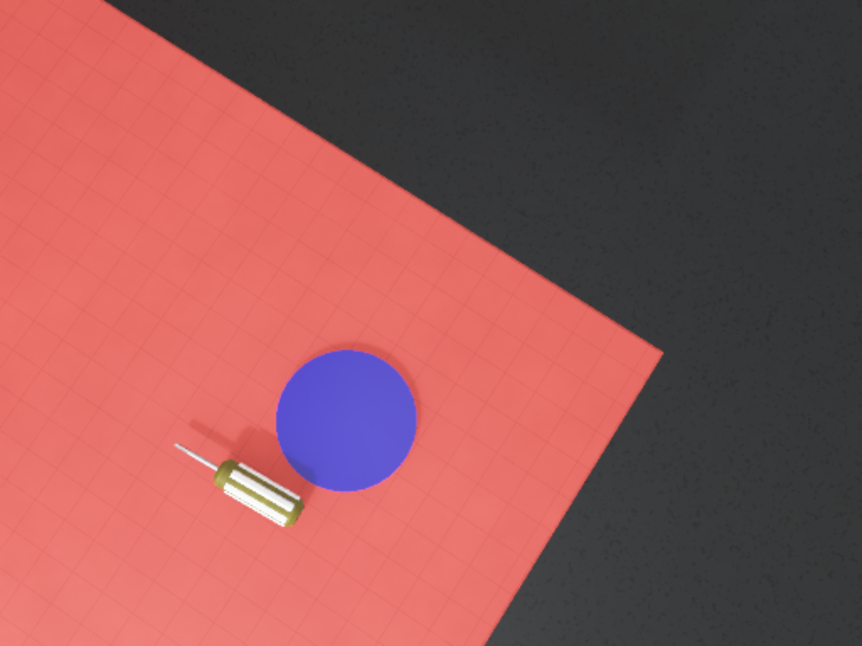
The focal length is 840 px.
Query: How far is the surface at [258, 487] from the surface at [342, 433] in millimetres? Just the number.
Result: 63
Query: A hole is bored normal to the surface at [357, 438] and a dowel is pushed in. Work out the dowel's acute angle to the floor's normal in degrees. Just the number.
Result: 0
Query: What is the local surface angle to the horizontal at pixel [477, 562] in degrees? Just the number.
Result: 0
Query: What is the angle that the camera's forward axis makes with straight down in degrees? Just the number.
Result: 7
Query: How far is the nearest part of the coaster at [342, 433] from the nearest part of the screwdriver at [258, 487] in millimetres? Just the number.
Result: 12
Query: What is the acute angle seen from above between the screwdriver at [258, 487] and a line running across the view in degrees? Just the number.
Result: 29
